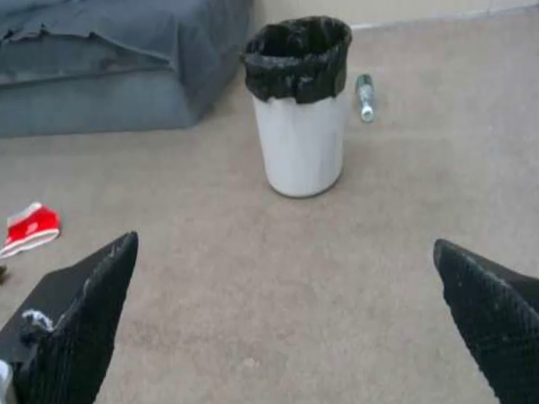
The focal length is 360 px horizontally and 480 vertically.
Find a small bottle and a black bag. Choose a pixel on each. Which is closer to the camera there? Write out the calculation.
Small bottle: at (365, 83), depth ≈ 109.1 cm
Black bag: at (314, 68), depth ≈ 70.4 cm
Compare the depths: 70.4 < 109.1
Closer: black bag
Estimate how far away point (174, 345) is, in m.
0.653
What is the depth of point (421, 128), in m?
0.970
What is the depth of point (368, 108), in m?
1.033
